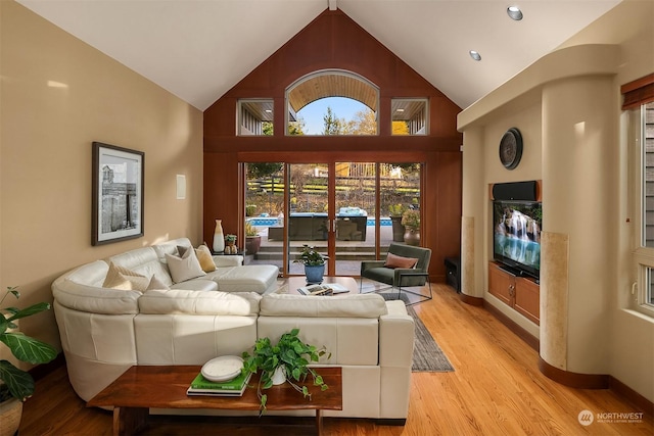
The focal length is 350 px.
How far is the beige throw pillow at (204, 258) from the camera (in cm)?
482.8
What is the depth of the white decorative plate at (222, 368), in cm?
197.5
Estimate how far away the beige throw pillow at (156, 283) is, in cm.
300.0
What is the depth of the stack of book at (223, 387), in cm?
184.6
